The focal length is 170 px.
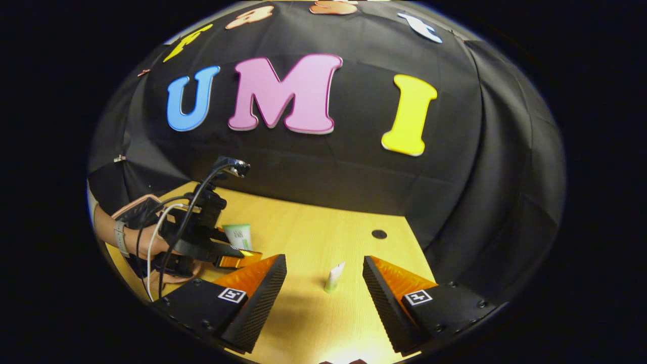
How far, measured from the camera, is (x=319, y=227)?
0.522 m

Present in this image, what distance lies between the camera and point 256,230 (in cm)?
47.2

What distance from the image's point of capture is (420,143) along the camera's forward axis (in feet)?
1.488

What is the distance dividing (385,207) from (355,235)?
0.190 meters

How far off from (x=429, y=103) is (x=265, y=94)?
0.549 m

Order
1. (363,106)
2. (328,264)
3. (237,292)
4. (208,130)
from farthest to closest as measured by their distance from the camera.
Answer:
(208,130)
(363,106)
(328,264)
(237,292)

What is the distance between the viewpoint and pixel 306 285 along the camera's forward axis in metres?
0.301

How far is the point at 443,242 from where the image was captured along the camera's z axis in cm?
57.7

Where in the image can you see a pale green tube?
(238, 234)

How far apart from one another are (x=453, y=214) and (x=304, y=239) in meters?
0.650

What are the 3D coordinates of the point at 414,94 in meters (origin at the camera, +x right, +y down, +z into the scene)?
(0.290, -0.336, 0.382)

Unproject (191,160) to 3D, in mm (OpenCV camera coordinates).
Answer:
(-649, -142, 581)

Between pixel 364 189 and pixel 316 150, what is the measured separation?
226mm

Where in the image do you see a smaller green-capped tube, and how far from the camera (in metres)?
(333, 278), 0.265 metres

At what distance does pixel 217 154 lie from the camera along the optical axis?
1.801 ft

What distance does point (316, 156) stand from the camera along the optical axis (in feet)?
1.700

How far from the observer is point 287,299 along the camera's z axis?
256mm

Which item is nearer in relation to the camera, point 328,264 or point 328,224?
point 328,264

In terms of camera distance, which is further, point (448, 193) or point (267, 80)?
point (448, 193)
